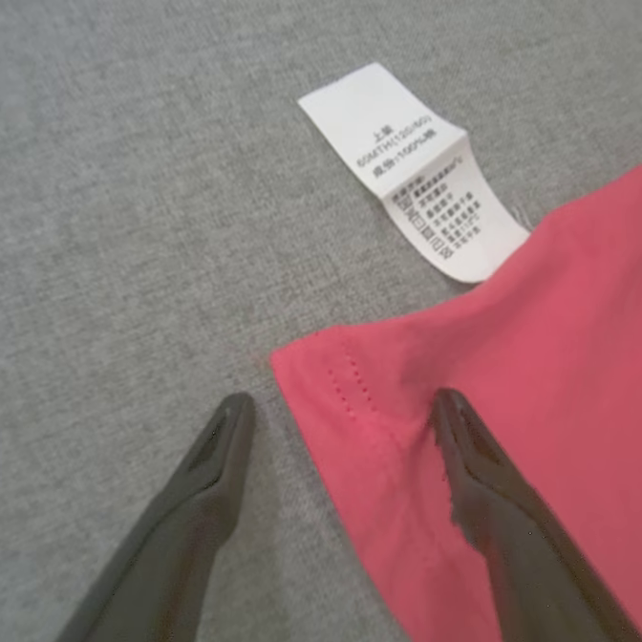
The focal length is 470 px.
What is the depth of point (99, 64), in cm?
10.4
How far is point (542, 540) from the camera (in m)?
0.069
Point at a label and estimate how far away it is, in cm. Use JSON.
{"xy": [403, 149], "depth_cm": 11.3}
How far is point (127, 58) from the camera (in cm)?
10.6
